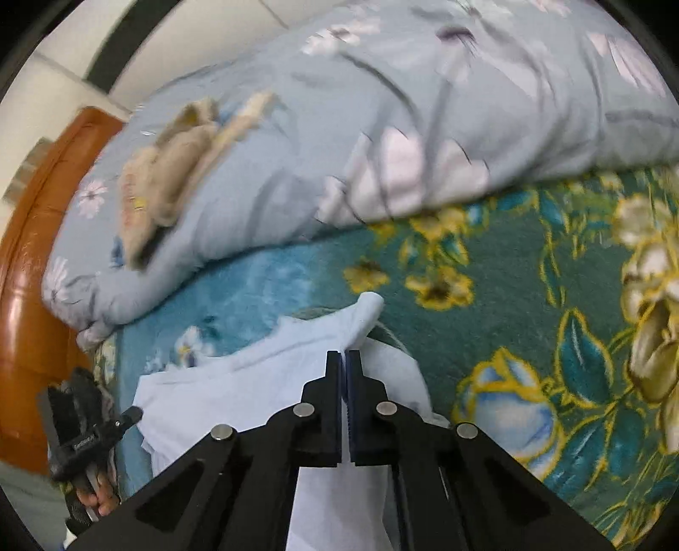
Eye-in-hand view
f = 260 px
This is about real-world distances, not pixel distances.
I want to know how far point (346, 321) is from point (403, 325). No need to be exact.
36 mm.
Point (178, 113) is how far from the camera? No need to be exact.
427 mm.
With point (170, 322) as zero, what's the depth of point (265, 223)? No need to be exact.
-108 mm.
